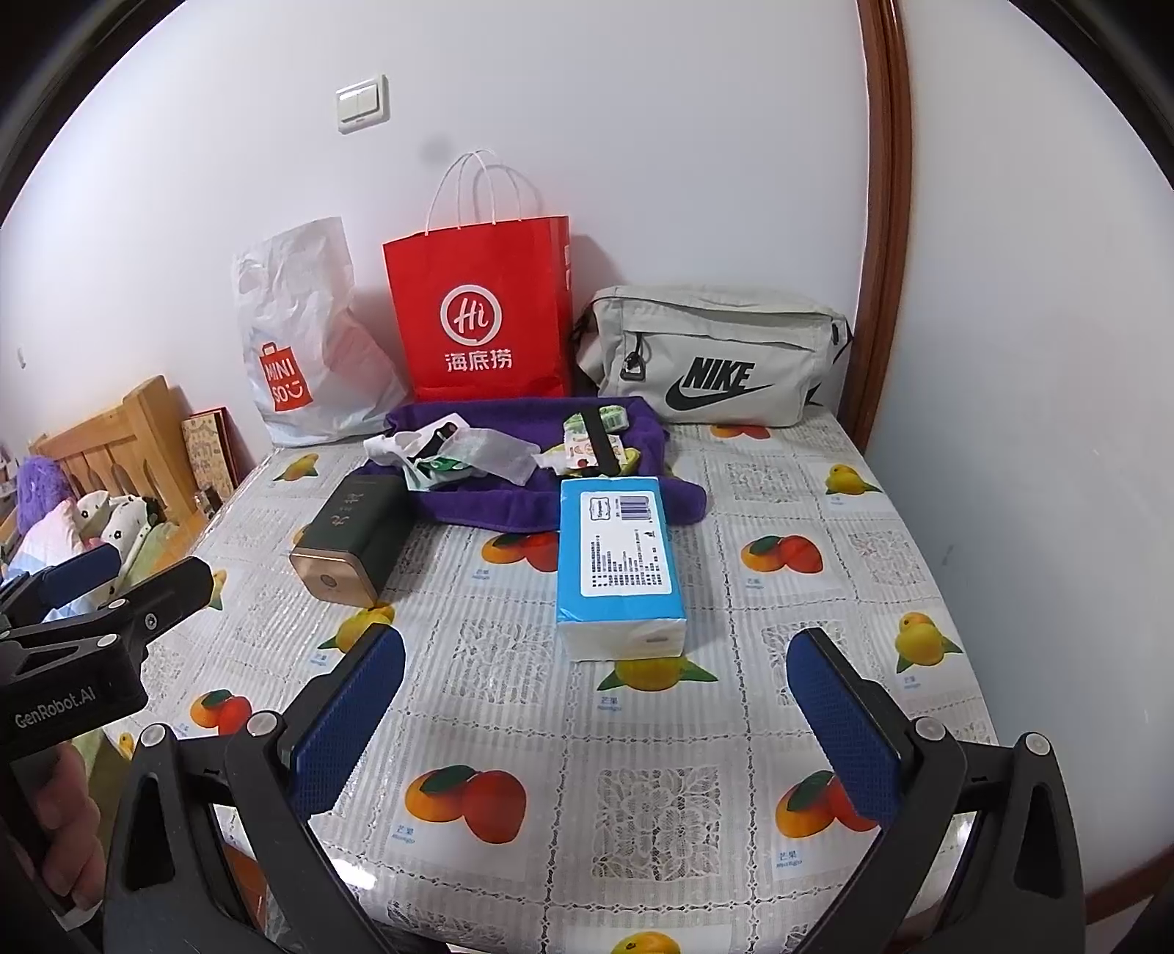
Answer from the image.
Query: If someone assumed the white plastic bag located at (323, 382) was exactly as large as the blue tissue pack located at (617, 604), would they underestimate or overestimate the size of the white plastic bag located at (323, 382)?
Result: underestimate
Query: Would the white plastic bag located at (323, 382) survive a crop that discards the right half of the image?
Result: yes
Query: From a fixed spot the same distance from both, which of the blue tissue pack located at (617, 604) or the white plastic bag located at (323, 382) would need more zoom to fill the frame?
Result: the blue tissue pack
